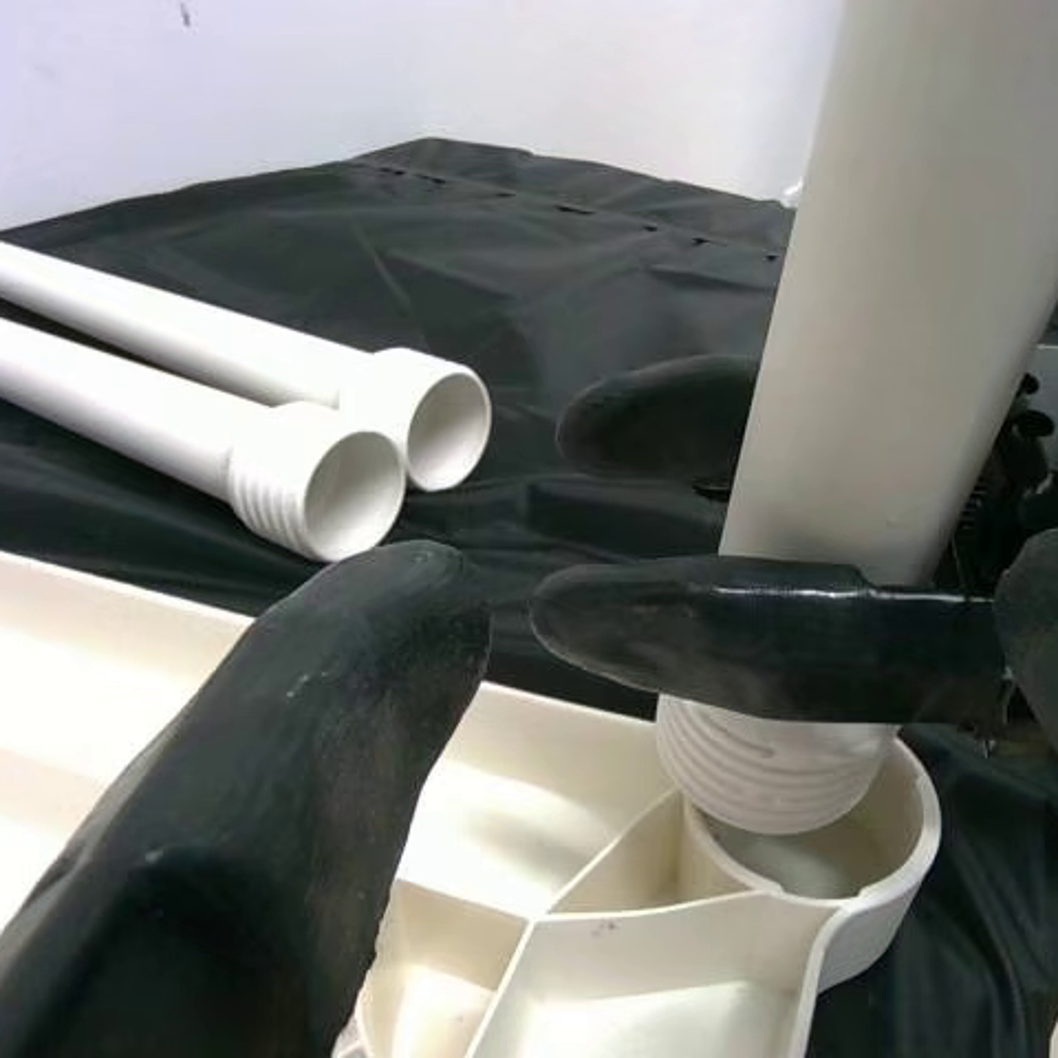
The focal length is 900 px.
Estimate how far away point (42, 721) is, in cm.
20.1
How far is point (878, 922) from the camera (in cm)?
16.2
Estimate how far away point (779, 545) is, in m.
0.132
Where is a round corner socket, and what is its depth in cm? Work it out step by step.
Pixel: (316, 483)
Edge pixels: (235, 441), (395, 521)
Size in the image = √((395 − 235)² + (521 − 441)²) = 179 px
Physical size ≈ 5.2 cm
Distance = focal length × physical size ÷ size in the image = 900 × 5.2 ÷ 179 = 26.1 cm
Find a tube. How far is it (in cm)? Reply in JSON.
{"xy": [424, 402], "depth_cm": 29.7}
